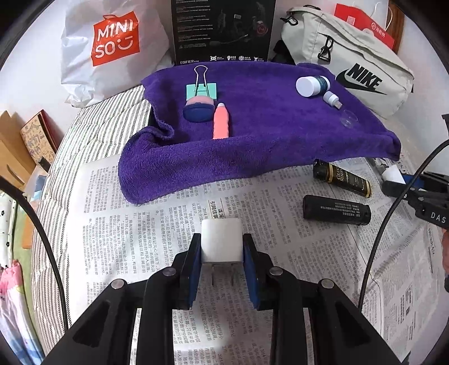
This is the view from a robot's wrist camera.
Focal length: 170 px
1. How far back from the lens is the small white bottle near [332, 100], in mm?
Roughly 213 mm.
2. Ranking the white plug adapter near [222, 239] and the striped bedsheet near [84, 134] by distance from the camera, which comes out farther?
The striped bedsheet.
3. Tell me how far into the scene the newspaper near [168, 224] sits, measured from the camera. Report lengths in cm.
Roughly 13.1 cm.
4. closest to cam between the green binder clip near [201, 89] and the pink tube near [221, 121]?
The pink tube.
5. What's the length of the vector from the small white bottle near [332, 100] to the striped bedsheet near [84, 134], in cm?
Roughly 41.1 cm.
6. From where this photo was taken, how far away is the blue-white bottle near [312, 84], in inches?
Roughly 8.1 in.
